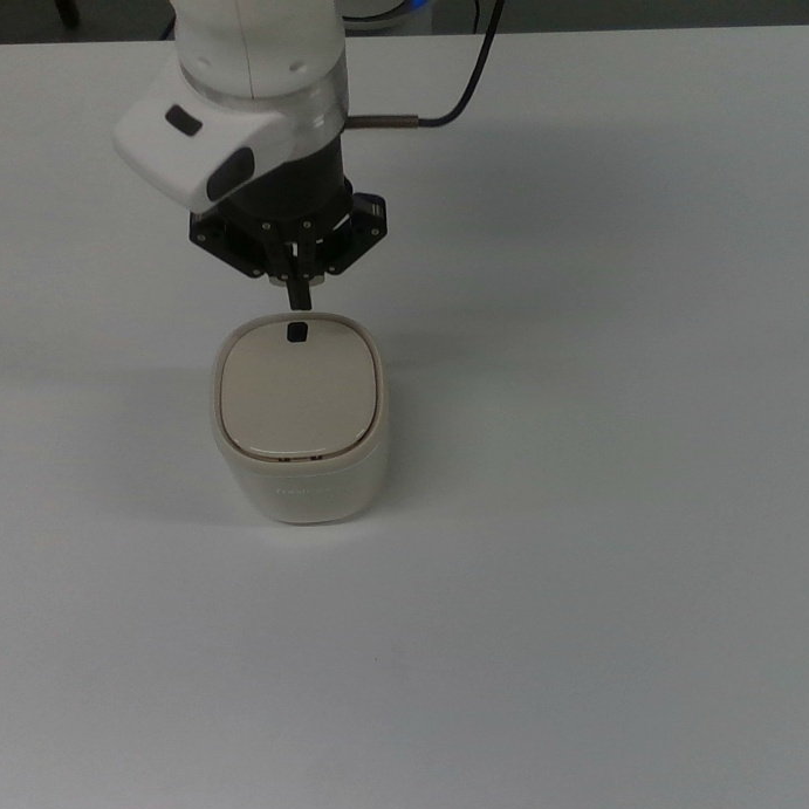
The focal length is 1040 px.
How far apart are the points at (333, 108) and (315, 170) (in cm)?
4.4
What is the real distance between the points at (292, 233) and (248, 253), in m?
0.05
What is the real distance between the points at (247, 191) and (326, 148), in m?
0.05
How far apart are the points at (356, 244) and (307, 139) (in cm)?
12.4
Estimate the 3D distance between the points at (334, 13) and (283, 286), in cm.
22.9
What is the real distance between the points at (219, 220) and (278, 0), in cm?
20.3
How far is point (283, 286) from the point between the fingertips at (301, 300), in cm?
2.9
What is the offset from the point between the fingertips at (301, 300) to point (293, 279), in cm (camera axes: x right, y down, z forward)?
-0.1, -1.0, -3.4
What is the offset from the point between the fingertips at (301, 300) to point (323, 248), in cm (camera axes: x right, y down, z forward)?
2.1, -2.9, -4.4
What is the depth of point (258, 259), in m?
0.69
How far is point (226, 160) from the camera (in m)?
0.53
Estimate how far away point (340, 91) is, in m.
0.56
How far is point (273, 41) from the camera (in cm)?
49.9
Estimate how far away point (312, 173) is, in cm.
59.2
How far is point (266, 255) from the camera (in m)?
0.67
